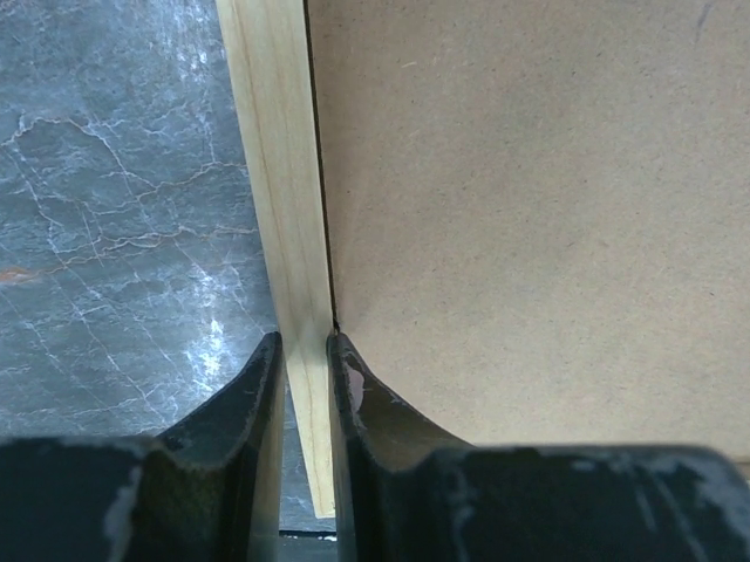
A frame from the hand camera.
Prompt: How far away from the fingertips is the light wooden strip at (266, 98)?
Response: Around 7.3 centimeters

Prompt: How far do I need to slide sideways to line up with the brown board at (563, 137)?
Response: Right by 5.7 centimeters

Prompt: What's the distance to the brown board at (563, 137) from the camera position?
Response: Around 11.1 centimeters

